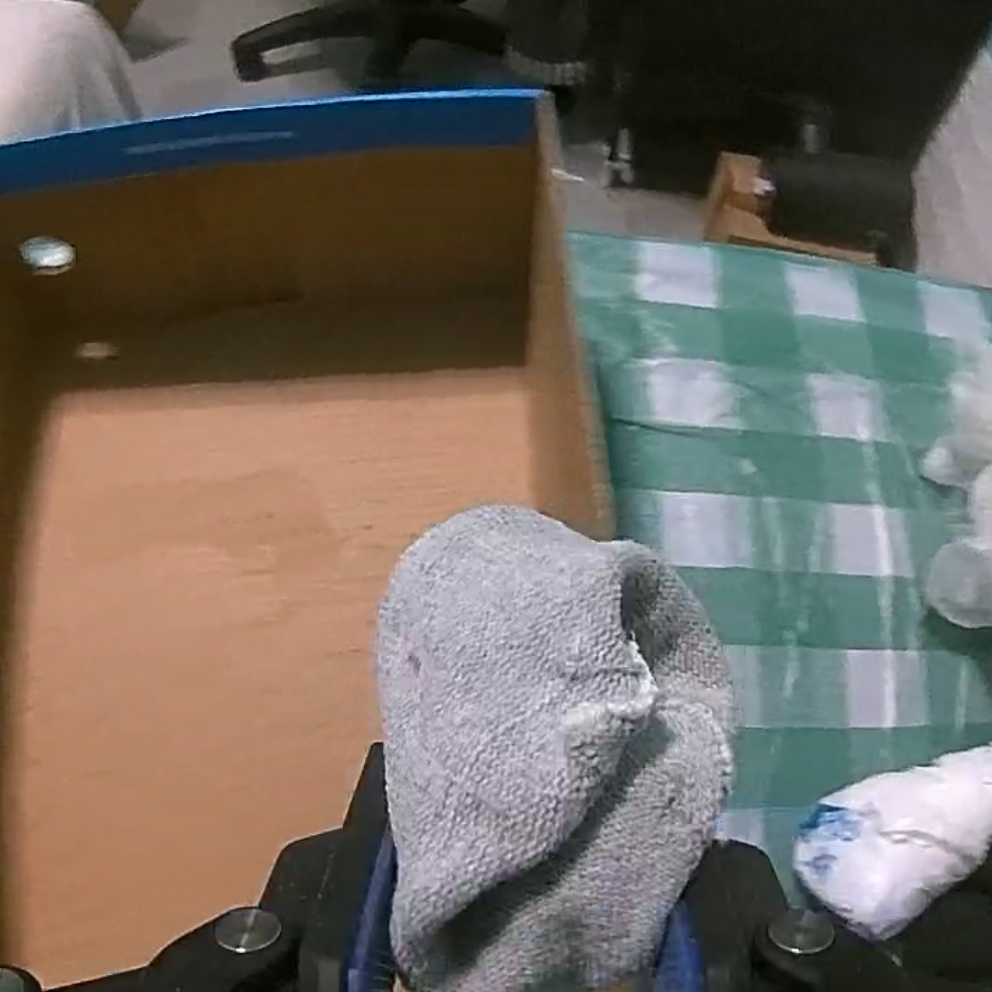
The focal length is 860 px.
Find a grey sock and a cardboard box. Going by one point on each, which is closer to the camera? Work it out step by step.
Grey sock: pixel (557, 693), depth ≈ 8.6 cm
Cardboard box: pixel (160, 389), depth ≈ 33.0 cm
Compare the depths: 8.6 < 33.0
Closer: grey sock
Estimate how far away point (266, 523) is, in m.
0.314
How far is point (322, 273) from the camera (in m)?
0.326
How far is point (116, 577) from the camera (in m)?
0.303
